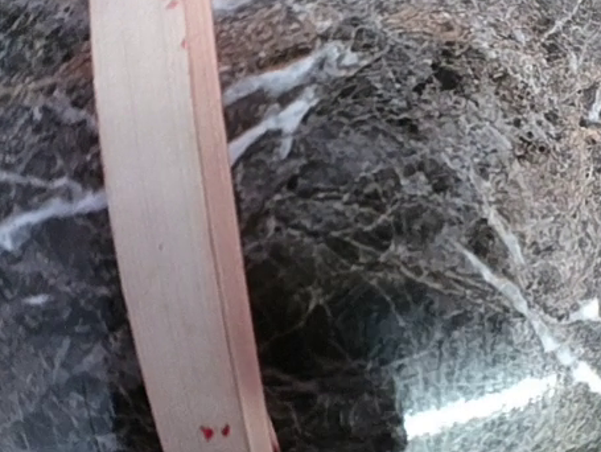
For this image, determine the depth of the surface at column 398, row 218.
Roughly 9 centimetres from the viewpoint.
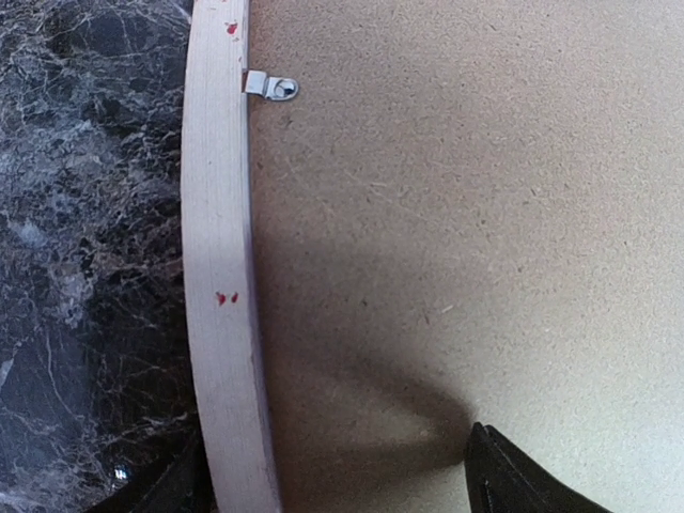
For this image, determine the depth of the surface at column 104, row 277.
Roughly 9 centimetres from the viewpoint.
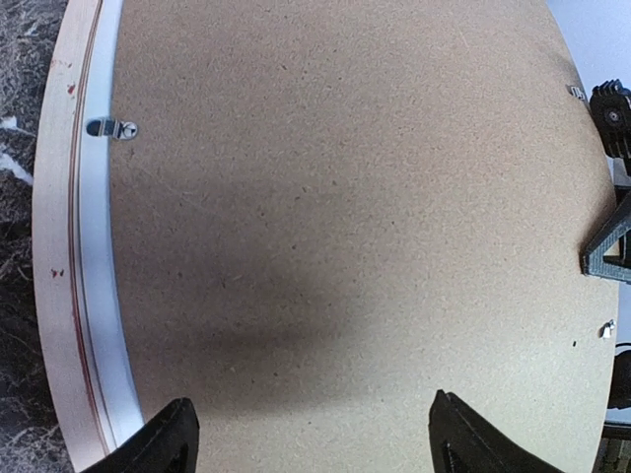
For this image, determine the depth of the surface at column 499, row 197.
Roughly 15 centimetres from the viewpoint.
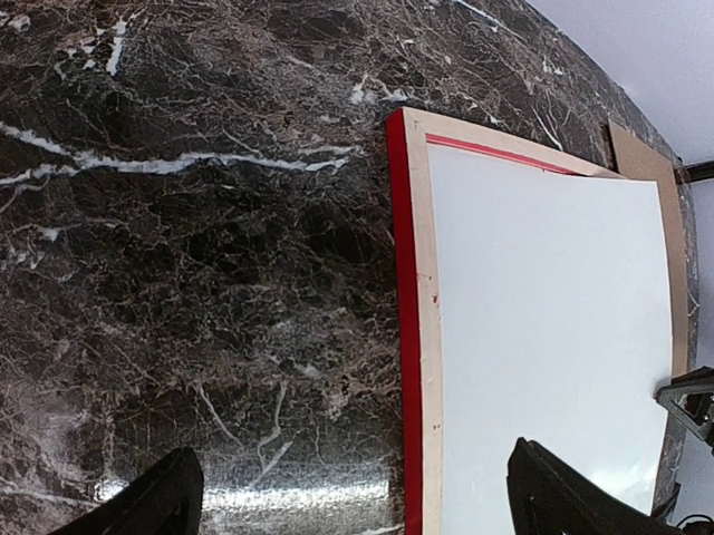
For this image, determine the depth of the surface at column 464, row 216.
Roughly 24 centimetres from the viewpoint.
